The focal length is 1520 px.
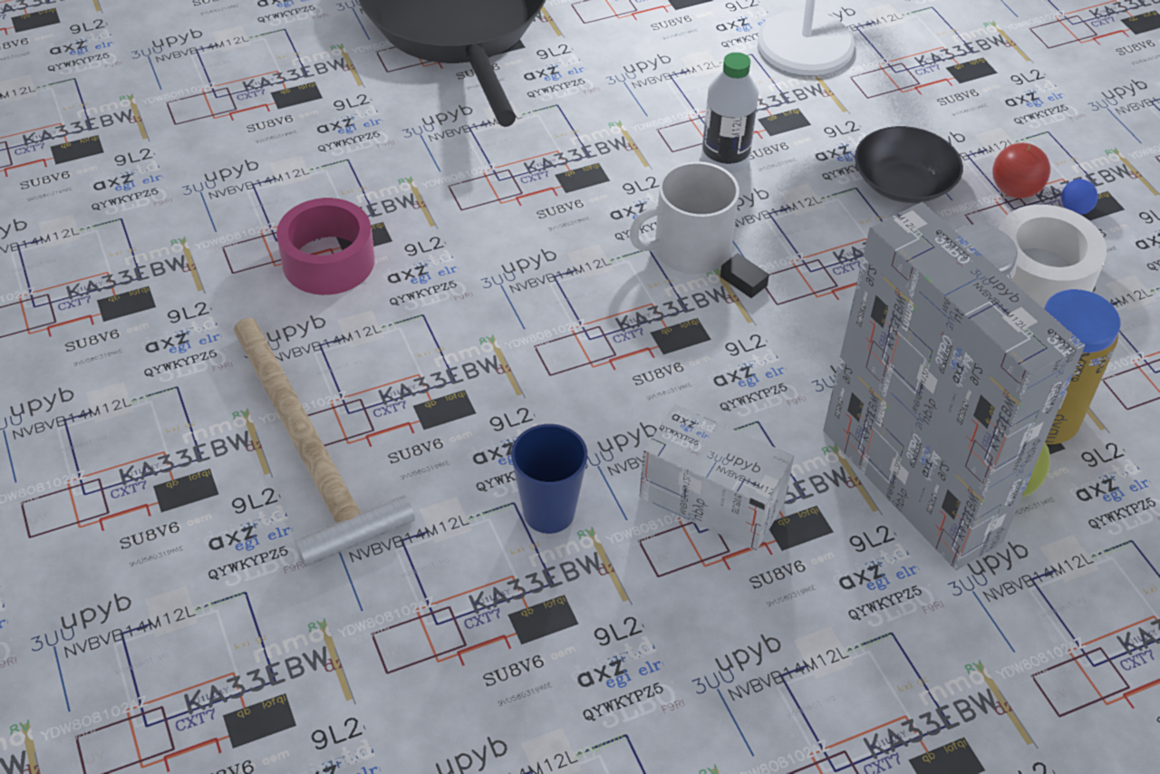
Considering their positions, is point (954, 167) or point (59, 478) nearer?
point (59, 478)

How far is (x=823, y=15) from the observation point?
1.922 m

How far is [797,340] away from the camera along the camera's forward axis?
5.231 feet

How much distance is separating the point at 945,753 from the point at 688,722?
0.220m

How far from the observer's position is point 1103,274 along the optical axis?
1.665 metres

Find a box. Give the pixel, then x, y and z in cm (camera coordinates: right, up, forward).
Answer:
(715, 477), at (12.3, -8.2, 138.5)

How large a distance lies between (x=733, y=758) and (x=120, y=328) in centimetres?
77.7

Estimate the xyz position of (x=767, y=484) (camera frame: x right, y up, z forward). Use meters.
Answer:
(0.170, -0.089, 1.381)

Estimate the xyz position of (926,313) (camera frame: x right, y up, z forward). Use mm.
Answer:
(292, 62, 1281)

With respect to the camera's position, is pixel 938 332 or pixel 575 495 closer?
pixel 938 332

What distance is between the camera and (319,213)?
165.0 centimetres

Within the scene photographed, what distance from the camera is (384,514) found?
1412 millimetres

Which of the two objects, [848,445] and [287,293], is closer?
[848,445]

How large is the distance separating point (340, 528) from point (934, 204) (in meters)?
0.784

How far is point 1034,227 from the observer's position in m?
1.663

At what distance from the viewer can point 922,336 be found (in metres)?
1.301

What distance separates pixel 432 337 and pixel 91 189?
455mm

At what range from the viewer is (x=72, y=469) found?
1470 millimetres
